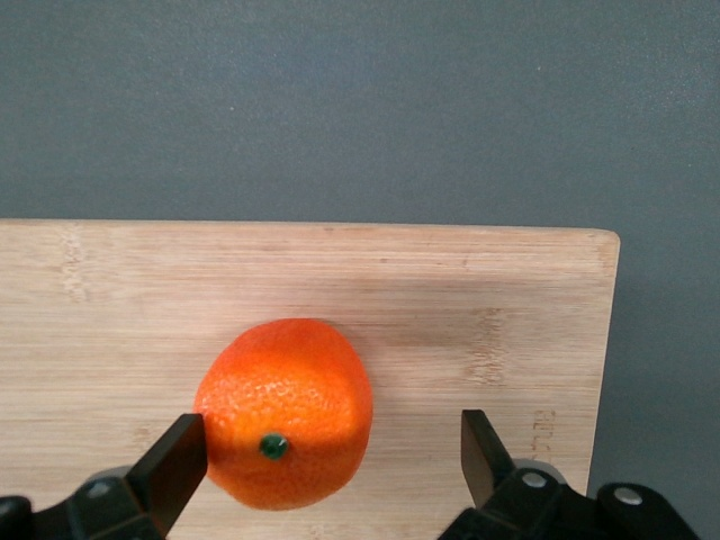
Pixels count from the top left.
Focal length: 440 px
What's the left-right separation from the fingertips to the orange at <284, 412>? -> 1.6 centimetres to the left, more or less.
